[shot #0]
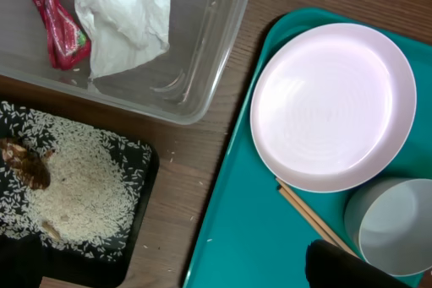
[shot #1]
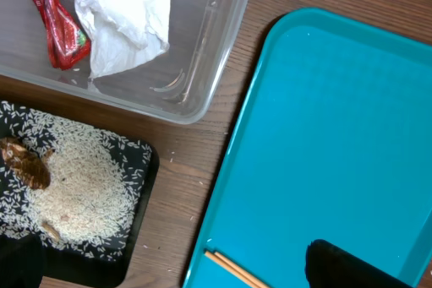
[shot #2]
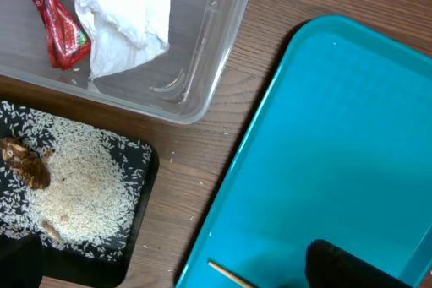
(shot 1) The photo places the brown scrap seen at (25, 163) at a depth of 30.5 centimetres.
